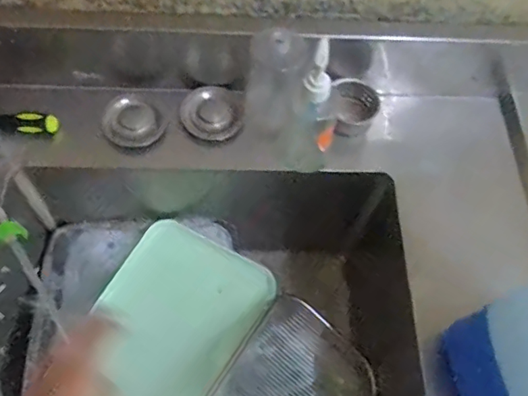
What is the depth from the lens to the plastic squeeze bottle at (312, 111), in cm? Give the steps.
Edge pixels: (327, 37), (300, 171)
Actual span across the view ≈ 16.3 cm
Span in the image = √((327 − 300)² + (171 − 37)²) = 137 px
Focal length ≈ 530 px
Distance from the camera = focal length × actual span / span in the image = 530 × 16.3 / 137 = 63.1 cm
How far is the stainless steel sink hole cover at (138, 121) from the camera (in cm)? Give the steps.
Edge pixels: (105, 107), (158, 140)
Actual span across the view ≈ 8.3 cm
Span in the image = √((158 − 105)² + (140 − 107)²) = 62 px
Distance from the camera = focal length × actual span / span in the image = 530 × 8.3 / 62 = 71.0 cm
